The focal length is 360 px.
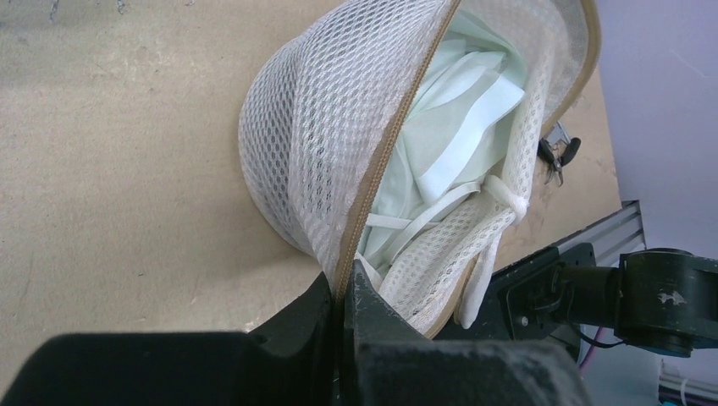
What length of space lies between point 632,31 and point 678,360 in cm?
52.4

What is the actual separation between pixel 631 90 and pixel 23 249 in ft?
2.350

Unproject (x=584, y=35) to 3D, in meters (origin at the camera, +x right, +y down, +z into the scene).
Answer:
(0.100, -0.077, 0.163)

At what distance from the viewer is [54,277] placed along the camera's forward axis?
0.171 metres

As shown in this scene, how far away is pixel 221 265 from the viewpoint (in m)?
0.215

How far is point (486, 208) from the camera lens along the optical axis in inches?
7.39

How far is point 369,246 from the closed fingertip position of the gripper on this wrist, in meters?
0.027

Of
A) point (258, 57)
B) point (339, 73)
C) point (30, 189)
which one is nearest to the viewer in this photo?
point (339, 73)

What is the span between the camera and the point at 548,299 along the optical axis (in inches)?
15.33

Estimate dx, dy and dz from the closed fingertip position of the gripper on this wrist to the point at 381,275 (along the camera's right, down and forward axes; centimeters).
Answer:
(1.6, 0.8, 2.7)

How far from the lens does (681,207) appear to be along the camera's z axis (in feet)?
1.767

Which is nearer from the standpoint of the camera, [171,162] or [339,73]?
[339,73]

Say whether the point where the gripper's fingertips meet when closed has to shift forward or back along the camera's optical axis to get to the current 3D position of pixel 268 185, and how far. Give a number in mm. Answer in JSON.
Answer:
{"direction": "forward", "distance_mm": 25}

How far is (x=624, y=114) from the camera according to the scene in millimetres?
566

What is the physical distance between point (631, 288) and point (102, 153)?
41.3cm

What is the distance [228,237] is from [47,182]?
0.089 m

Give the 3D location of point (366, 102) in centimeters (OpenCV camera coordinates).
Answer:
(0.1, -3.3, 11.7)

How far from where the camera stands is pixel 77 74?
0.182 metres

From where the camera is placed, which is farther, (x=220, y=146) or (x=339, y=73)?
(x=220, y=146)

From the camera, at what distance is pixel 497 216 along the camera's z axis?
18.2cm

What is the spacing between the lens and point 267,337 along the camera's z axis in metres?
0.074

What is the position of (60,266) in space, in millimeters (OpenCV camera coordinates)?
(-146, 28, 172)

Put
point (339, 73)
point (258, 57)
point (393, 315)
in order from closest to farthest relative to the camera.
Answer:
point (393, 315)
point (339, 73)
point (258, 57)

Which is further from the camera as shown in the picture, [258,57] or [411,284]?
[258,57]

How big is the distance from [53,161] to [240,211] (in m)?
0.093

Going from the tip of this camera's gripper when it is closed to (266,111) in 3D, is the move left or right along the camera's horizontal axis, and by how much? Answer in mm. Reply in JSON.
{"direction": "left", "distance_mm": 37}

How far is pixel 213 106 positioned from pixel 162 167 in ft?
0.159
